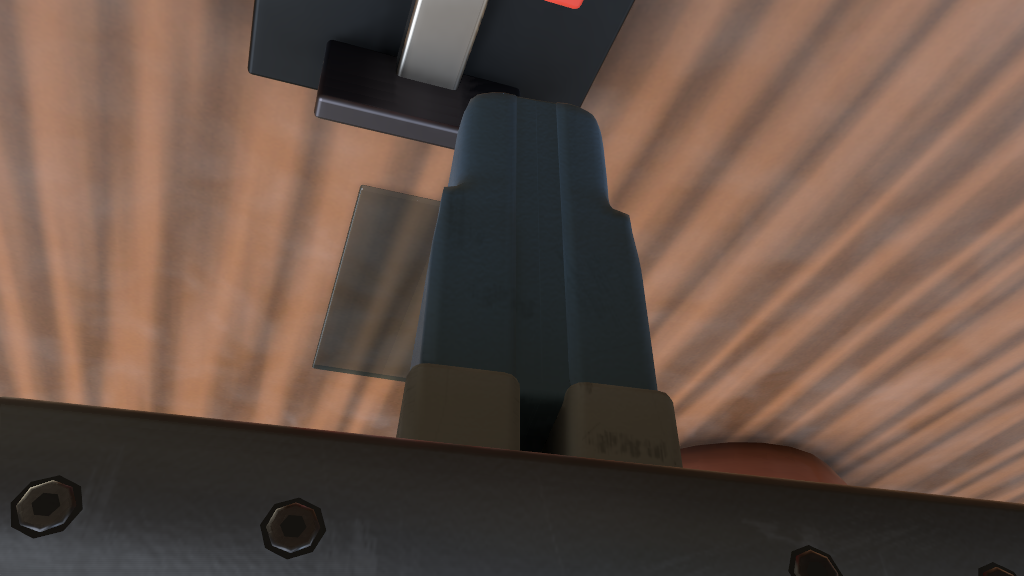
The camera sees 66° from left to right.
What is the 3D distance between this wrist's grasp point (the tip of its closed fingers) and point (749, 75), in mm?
227

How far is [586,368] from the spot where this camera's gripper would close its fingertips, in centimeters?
5.3

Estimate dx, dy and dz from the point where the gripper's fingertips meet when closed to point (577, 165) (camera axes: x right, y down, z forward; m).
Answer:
(0.009, -0.001, -0.024)

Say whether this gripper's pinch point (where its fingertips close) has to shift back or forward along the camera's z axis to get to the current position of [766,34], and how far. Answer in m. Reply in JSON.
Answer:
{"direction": "forward", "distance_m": 0.178}

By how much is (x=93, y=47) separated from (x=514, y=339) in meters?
0.29

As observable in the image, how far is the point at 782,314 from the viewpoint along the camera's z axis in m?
0.46

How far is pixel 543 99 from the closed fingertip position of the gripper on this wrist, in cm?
17.4

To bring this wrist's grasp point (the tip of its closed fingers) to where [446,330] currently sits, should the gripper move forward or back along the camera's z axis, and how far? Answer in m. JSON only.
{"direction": "back", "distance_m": 0.046}

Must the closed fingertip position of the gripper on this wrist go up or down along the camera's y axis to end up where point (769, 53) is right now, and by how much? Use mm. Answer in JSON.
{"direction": "up", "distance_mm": 77}

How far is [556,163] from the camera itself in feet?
0.35

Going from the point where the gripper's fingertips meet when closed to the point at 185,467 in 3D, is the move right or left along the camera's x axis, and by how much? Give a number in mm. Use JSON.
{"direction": "left", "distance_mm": 25}

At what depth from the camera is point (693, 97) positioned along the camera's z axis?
33.1cm

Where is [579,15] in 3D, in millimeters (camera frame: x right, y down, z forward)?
(23, -92, 268)

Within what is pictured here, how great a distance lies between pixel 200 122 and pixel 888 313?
379 mm

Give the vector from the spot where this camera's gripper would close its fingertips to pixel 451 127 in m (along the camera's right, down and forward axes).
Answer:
(-0.020, -0.037, 0.134)

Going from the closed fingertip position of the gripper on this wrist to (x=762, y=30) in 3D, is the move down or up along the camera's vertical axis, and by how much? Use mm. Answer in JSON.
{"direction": "up", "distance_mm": 84}

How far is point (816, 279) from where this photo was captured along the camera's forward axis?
0.43 meters

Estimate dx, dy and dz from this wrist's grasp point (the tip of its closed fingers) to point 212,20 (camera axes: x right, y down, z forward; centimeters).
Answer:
(-11.1, -8.4, 16.6)

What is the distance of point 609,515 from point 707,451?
534 millimetres

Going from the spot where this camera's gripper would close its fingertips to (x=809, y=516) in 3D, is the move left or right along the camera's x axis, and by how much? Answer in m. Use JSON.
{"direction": "right", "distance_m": 0.027}
